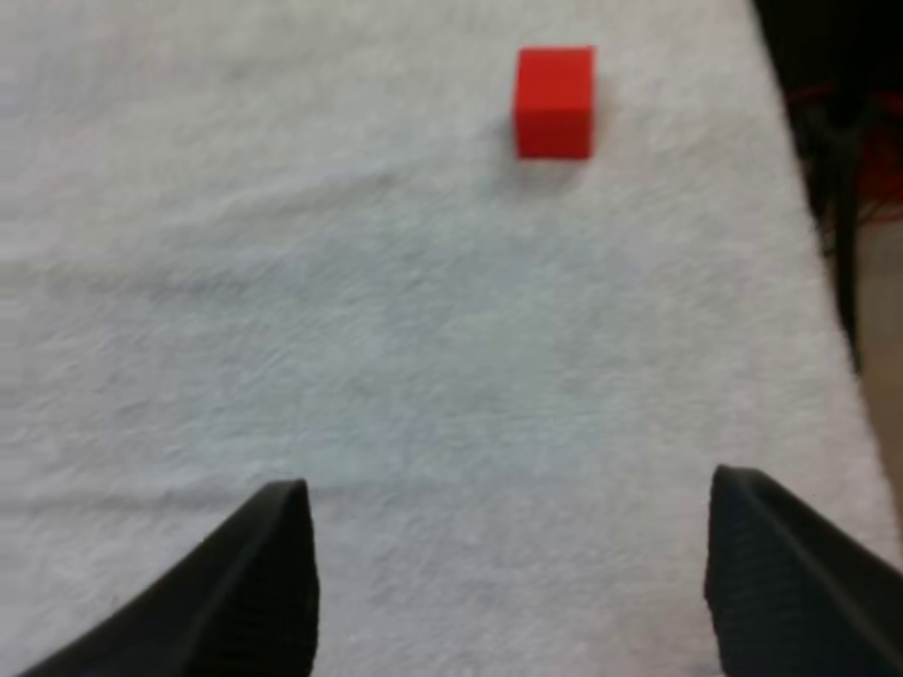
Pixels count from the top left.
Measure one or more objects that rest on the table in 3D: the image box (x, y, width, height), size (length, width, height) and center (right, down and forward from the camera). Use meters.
red cube: [514, 47, 80, 112], [0.041, 0.037, 0.037], [0.053, -0.117, 0.437] m

